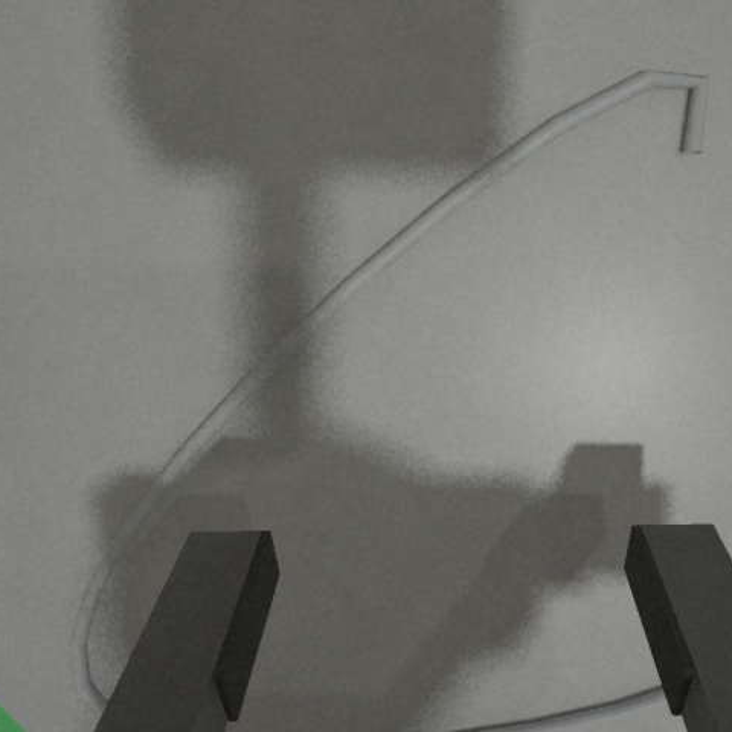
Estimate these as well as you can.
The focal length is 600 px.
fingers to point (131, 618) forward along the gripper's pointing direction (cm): 2.1
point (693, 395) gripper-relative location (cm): right: 5.1, then up: 1.2, then forward: 3.1
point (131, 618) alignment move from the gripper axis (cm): left: 7.8, then down: 4.7
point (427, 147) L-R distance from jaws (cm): left: 0.4
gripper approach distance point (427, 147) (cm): 5.2
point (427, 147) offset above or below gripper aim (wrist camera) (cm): up: 5.8
